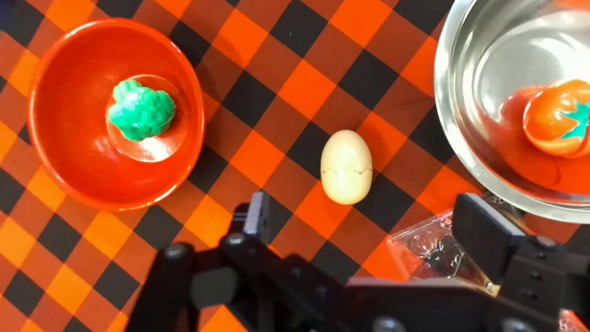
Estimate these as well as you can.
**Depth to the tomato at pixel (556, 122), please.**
The camera is 25.8 cm from the tomato at pixel (556, 122).

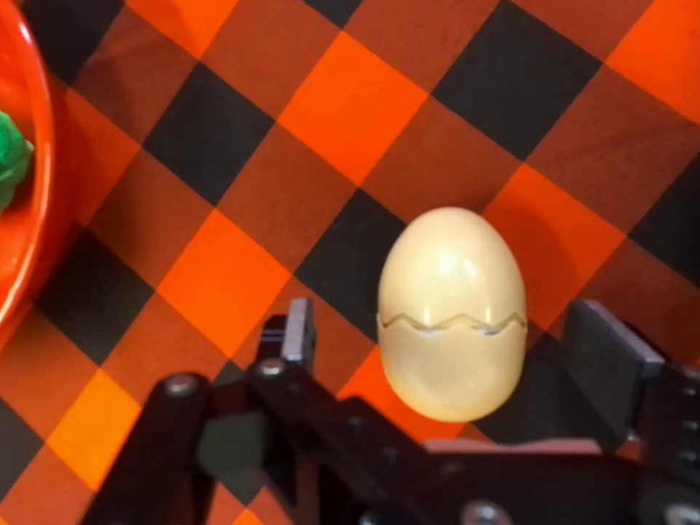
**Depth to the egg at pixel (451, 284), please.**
The camera is 15.2 cm from the egg at pixel (451, 284).

